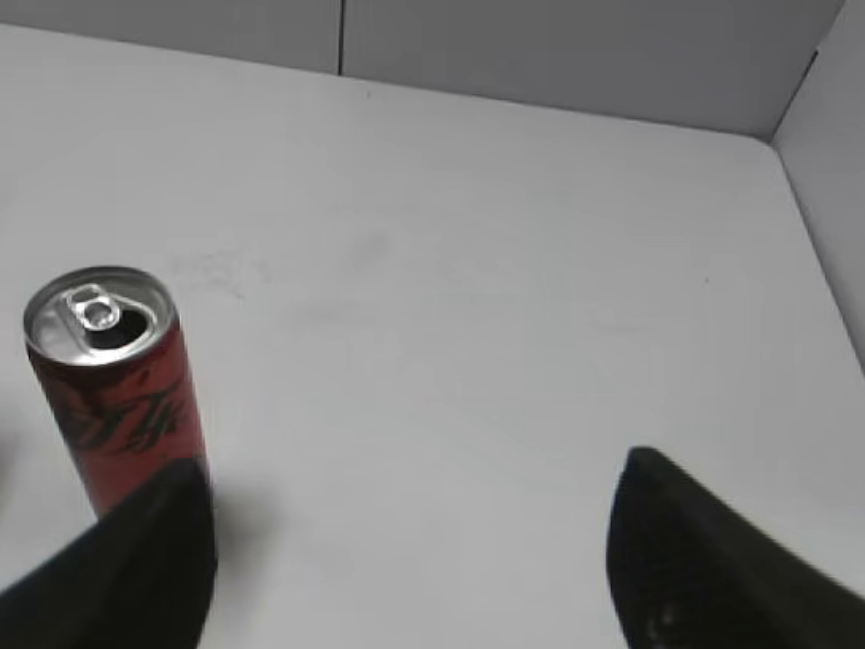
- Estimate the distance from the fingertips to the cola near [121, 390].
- around 18.9 centimeters
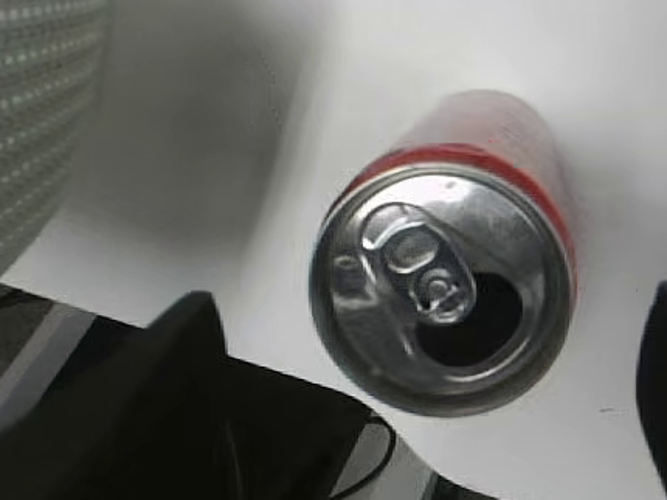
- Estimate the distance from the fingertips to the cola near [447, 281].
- around 3.1 centimeters
